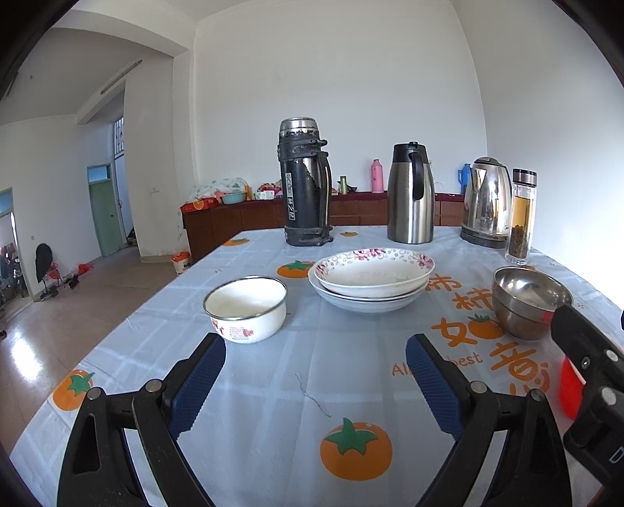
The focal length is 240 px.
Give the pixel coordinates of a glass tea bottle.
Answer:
(522, 218)

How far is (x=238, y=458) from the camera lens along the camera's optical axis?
13.0 cm

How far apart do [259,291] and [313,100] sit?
2623mm

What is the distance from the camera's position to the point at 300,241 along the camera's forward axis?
1.965 ft

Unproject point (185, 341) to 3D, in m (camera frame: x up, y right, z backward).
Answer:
(-0.093, -0.166, -0.266)

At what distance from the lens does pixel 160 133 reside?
2.465m

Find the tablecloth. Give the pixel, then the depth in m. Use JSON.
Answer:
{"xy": [273, 374], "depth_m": 0.217}

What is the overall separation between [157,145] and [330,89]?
2.471 metres

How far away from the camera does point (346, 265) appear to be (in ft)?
1.305

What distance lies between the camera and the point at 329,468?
12.4 cm

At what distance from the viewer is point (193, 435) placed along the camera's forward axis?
0.474 feet

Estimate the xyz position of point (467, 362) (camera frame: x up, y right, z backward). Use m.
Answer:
(-0.097, 0.158, -0.198)

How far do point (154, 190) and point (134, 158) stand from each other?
764mm

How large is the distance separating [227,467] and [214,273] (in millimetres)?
405

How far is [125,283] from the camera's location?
2.547 m

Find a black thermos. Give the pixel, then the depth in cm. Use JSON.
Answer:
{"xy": [304, 183], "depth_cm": 54.8}

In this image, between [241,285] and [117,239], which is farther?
[117,239]

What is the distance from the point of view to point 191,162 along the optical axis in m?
2.566

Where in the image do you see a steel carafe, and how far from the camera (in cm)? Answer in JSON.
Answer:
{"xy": [410, 193], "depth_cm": 52.8}

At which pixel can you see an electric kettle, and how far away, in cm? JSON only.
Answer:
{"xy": [488, 202], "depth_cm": 50.4}

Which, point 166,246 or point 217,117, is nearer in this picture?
point 217,117

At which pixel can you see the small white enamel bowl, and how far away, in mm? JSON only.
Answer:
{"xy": [247, 308], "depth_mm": 319}

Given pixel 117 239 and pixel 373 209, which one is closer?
pixel 373 209
